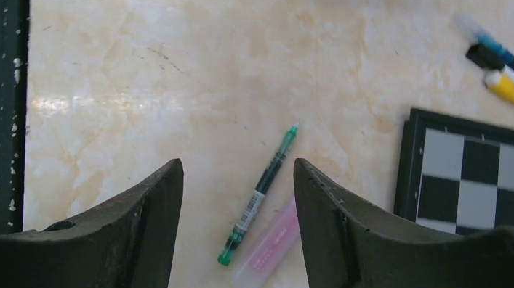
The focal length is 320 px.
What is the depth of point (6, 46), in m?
0.218
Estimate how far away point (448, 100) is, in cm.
28.1
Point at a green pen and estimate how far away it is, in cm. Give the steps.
Pixel: (234, 239)
Endpoints: (221, 263), (298, 123)
Size in the image = sqrt((298 - 221)**2 + (263 - 123)**2) = 160 px
Actual size ~ 11.9 cm
Depth = focal length * actual size / size in the image = 320 * 11.9 / 160 = 23.8 cm
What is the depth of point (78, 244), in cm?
5.6
